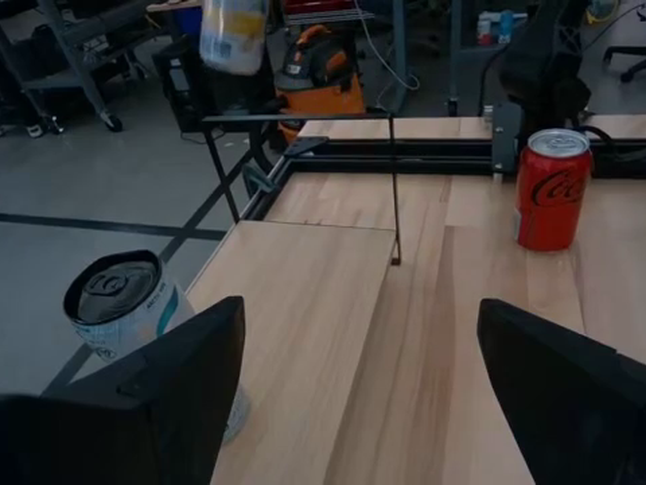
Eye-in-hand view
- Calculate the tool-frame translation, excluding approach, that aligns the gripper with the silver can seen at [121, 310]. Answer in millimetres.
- 120 millimetres to the left / 52 millimetres down
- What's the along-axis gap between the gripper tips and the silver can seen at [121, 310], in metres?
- 0.102 metres
